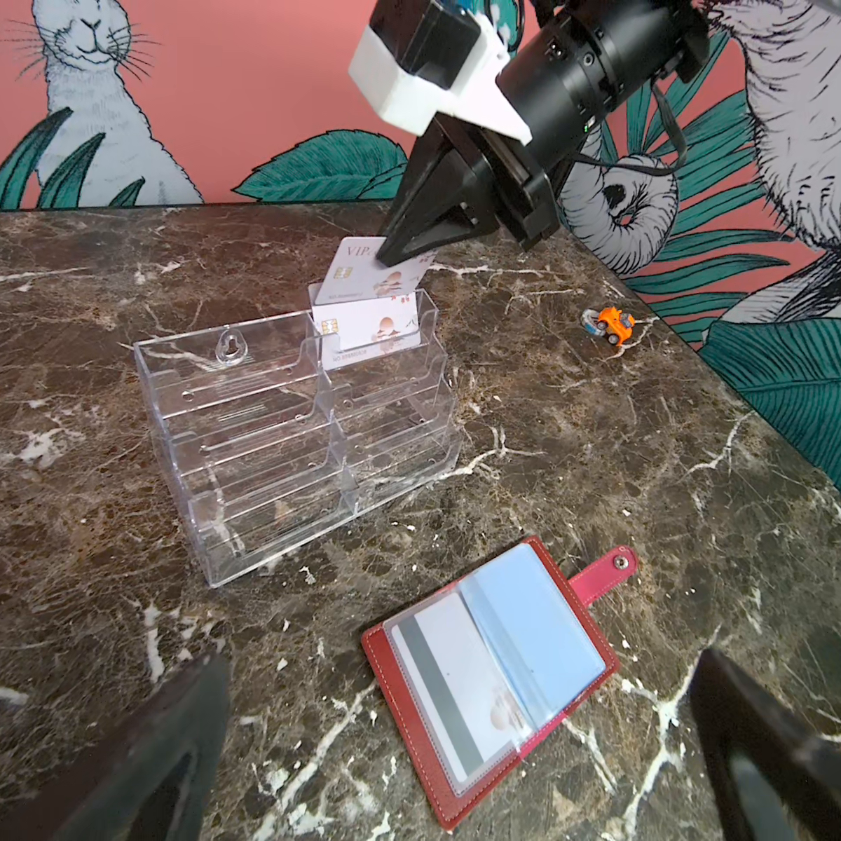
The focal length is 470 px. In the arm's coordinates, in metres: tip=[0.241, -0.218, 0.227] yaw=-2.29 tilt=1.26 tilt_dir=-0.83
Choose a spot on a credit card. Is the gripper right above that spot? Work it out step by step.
Credit card: pixel (357, 273)
Where the gripper would land: (320, 811)
Error right in the image ≈ -0.042 m (measured in the arm's xy plane; from this camera angle, the point appears right of the landing spot)
Error up in the image ≈ 0.242 m
Image right, in the arm's axes = (cos(yaw), sin(yaw)) = (cos(-2.29), sin(-2.29)) = (-0.659, -0.752)
Image up, in the arm's axes = (-sin(yaw), cos(yaw)) = (0.752, -0.659)
Move = error right * image right + error up * image up = -0.042 * (-0.659, -0.752) + 0.242 * (0.752, -0.659) = (0.210, -0.128) m
Target = tip + move = (0.241, -0.218) + (0.210, -0.128) = (0.451, -0.346) m
Length of the move = sqrt(0.210^2 + (-0.128)^2) = 0.246 m
Lined up (within 0.02 m)? 0.246 >= 0.02, so no
